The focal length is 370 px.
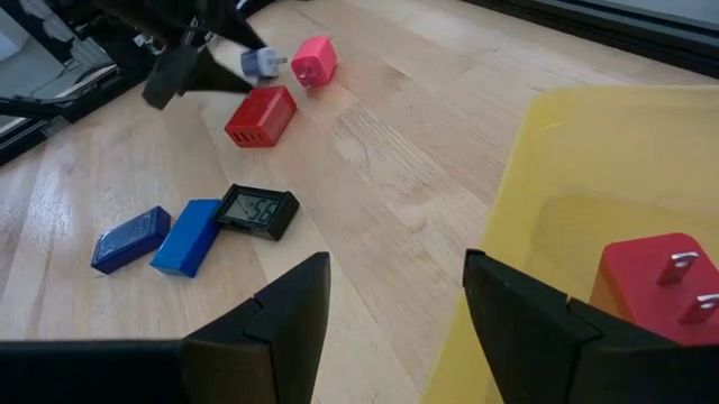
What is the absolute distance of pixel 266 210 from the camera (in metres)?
0.27

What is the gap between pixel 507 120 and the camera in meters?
0.25

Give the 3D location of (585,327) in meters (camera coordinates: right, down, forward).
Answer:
(0.038, 0.021, 0.061)

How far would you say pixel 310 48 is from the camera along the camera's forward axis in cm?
35.5

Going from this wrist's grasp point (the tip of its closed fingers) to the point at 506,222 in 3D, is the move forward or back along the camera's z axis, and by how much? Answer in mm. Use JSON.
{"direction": "forward", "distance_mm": 46}

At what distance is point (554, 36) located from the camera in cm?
29.2

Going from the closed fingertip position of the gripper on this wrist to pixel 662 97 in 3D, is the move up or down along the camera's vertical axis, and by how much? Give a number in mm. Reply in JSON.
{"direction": "up", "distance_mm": 63}

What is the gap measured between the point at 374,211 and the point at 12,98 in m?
0.60

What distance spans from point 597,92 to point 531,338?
0.440 ft

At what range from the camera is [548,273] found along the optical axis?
0.18 meters

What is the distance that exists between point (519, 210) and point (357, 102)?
198mm

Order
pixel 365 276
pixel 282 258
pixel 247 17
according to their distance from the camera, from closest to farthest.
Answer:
1. pixel 365 276
2. pixel 282 258
3. pixel 247 17

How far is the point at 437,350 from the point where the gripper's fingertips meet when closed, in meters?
0.09

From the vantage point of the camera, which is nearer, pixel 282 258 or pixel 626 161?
pixel 626 161

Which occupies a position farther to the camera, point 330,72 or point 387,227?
point 330,72

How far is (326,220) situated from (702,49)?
10.08 inches

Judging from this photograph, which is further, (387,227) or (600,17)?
(600,17)

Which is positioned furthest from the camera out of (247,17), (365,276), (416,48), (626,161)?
(247,17)

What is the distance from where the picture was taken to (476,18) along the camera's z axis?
1.141 feet

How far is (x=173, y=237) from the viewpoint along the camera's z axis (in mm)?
277

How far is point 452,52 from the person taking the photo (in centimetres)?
32.8

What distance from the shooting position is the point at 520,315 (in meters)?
0.07

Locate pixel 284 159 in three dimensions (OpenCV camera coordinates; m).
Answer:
(-0.066, -0.040, 0.316)

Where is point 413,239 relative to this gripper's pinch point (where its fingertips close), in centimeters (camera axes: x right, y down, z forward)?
(2.2, 0.2, 11.3)

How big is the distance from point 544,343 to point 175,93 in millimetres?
343

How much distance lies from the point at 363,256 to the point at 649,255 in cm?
14.2

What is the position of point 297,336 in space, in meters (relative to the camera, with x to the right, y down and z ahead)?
(-0.012, 0.026, 0.071)
